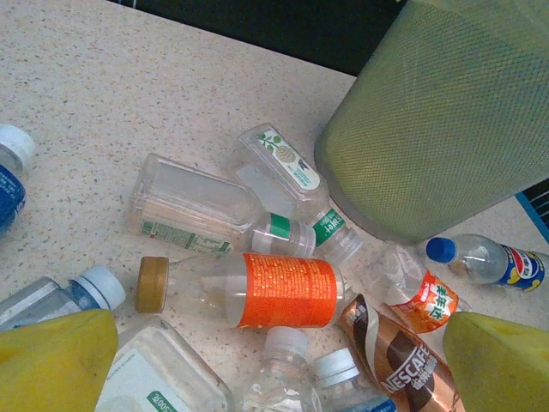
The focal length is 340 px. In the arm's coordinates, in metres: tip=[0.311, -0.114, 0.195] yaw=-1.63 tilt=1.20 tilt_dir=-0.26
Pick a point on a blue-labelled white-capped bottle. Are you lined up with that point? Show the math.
Blue-labelled white-capped bottle: at (18, 145)
Where the gripper would land, going straight down: (172, 397)
Error right in the image ~ -0.139 m
Error up in the image ~ 0.146 m
Image right, in the arm's axes = (cos(yaw), sin(yaw)) = (cos(-1.63), sin(-1.63)) = (-0.059, -0.998)
Image up, in the arm's axes = (-sin(yaw), cos(yaw)) = (0.998, -0.059)
Move = error right * image right + error up * image up = -0.139 * (-0.059, -0.998) + 0.146 * (0.998, -0.059) = (0.154, 0.130) m
New position = tip + move = (0.311, -0.114) + (0.154, 0.130) = (0.465, 0.016) m
Length of the move = sqrt(0.154**2 + 0.130**2) = 0.202 m
Lined up (within 0.02 m)? 0.202 >= 0.02, so no
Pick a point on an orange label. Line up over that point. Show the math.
Orange label: at (290, 291)
Where the gripper would land, going straight down: (172, 397)
Error right in the image ~ 0.071 m
Error up in the image ~ 0.075 m
Image right, in the arm's axes = (cos(yaw), sin(yaw)) = (cos(-1.63), sin(-1.63)) = (-0.059, -0.998)
Image up, in the arm's axes = (-sin(yaw), cos(yaw)) = (0.998, -0.059)
Move = error right * image right + error up * image up = 0.071 * (-0.059, -0.998) + 0.075 * (0.998, -0.059) = (0.071, -0.075) m
New position = tip + move = (0.311, -0.114) + (0.071, -0.075) = (0.382, -0.189) m
Length of the move = sqrt(0.071**2 + (-0.075)**2) = 0.103 m
Lined up to begin with (within 0.02 m)? 0.103 >= 0.02, so no
